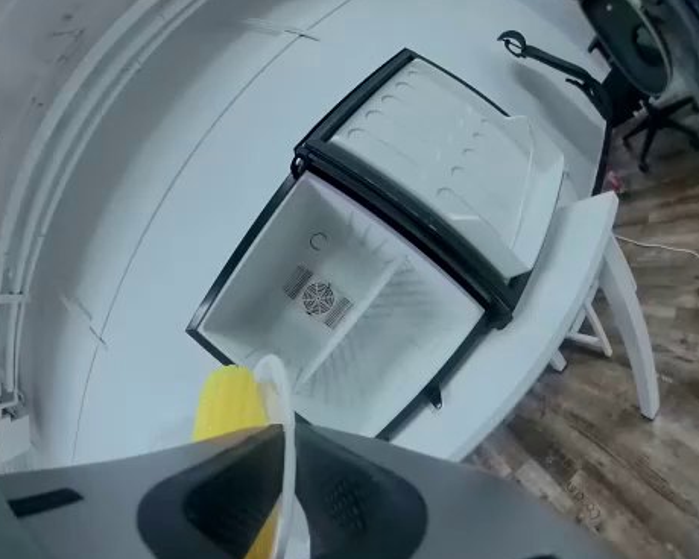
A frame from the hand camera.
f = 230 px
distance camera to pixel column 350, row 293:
630 mm
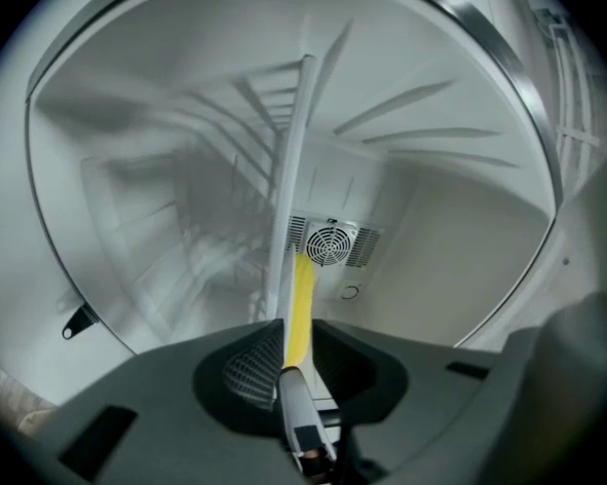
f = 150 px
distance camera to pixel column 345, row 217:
255 mm
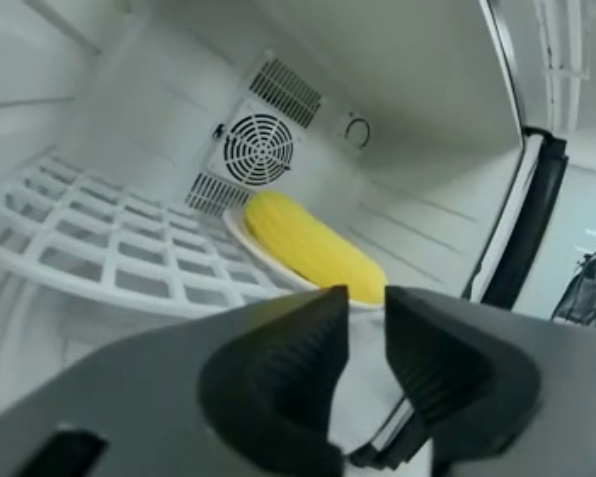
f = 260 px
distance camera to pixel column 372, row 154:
370 mm
